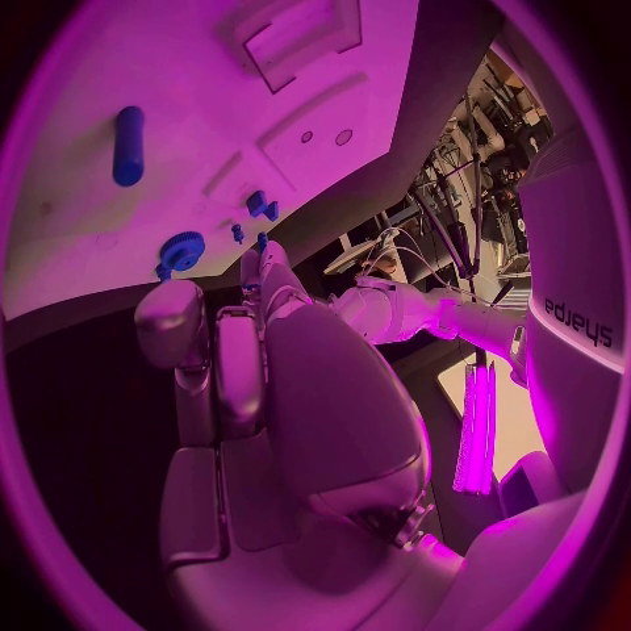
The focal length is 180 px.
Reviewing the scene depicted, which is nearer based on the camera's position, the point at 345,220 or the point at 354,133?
the point at 354,133

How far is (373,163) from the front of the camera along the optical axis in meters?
0.26

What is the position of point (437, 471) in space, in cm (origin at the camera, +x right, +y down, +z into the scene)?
(125.6, 124.5, 122.4)

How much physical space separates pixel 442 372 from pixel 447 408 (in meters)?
0.55

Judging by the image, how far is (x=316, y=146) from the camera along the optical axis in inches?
6.35

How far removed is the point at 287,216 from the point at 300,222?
0.08 meters

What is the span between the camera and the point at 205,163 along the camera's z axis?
0.12 m

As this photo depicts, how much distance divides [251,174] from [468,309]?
0.54m

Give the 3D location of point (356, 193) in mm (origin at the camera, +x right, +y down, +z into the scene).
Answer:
(104, -219, 356)

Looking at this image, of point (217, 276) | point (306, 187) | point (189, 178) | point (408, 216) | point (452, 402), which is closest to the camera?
point (189, 178)

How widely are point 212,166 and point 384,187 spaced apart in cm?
40.9

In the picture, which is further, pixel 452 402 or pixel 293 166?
pixel 452 402

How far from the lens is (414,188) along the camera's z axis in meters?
0.51

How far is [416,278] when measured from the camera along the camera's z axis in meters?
1.30

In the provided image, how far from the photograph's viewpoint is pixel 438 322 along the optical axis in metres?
0.40

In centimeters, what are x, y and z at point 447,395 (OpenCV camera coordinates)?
(173.6, 81.3, 175.7)

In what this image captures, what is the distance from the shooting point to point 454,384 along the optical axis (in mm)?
1828

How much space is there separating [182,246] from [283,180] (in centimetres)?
14.1

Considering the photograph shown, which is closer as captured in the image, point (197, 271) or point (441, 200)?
point (197, 271)

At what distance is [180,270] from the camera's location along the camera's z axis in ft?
0.65

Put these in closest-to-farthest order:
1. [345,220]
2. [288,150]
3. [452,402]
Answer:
1. [288,150]
2. [345,220]
3. [452,402]

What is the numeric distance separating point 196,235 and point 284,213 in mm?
147

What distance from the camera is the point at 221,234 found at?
23.2 cm
